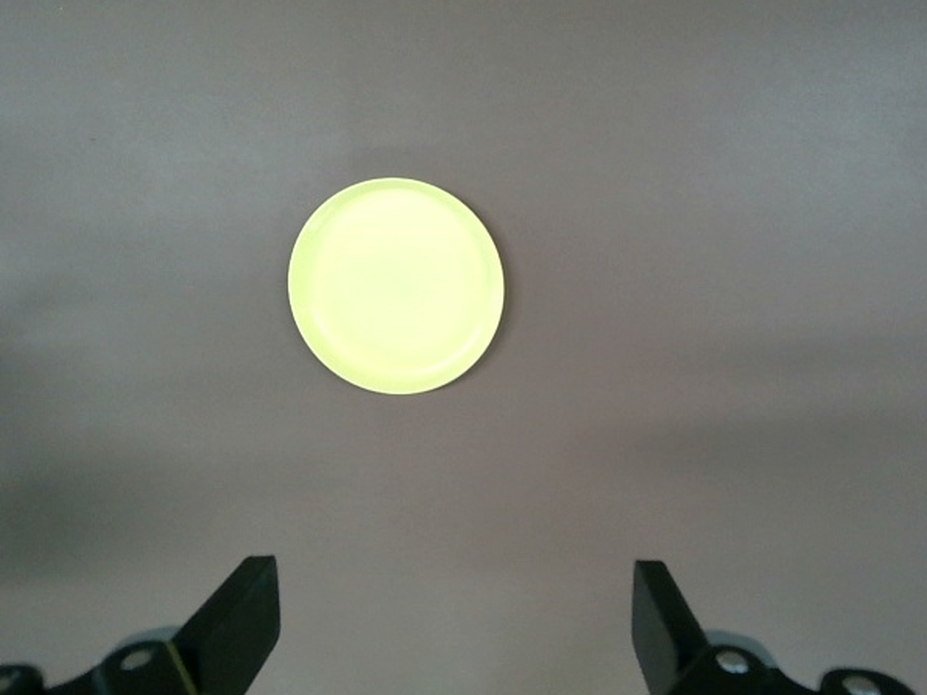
Query: How far left or right of the fingertips is the yellow plate at (396, 287)?
Result: Something like 0.078 m left.
Query: If the gripper moves 0.6 m in the direction it points, is it still short of the yellow plate at (396, 287), or not?
Result: No.
